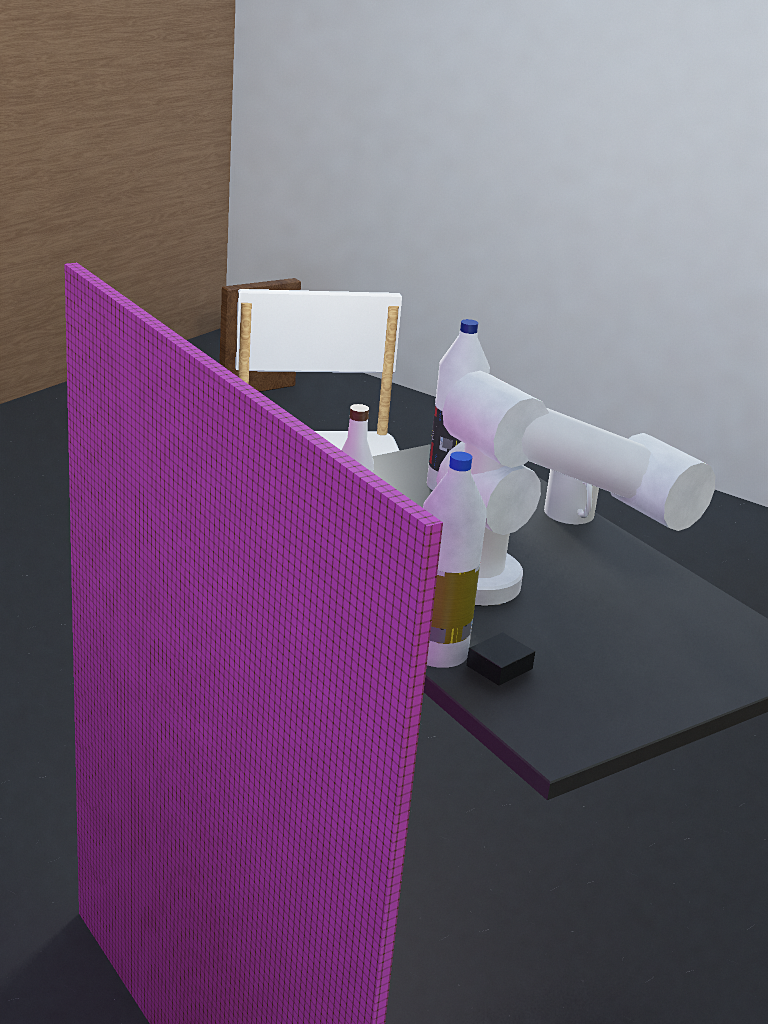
Is the spot at 357,439 more distant from the camera than 1 m? Write 1 for yes and 0 for no.

1

If you stretched a string from the bottle @ 456,561 straight to the spot at 357,439, how long would it be? [meters]

About 0.39 m

Does the box @ 500,658 sit beyond the 1 m mark from the camera? Write 1 for yes and 0 for no.

1

For this image, determine the depth of the bottle @ 456,561. [meters]

About 1.87 m

I want the one farther from the camera, the spot at 572,517 or the spot at 402,736.

The spot at 572,517

How far does the box @ 500,658 sit from the spot at 572,517? [meters]

About 0.53 m

What's the depth of the spot at 502,514 in this frame? [meters]

About 2.05 m

What's the distance to the spot at 509,573 from the camera position? [meters]

About 2.14 m

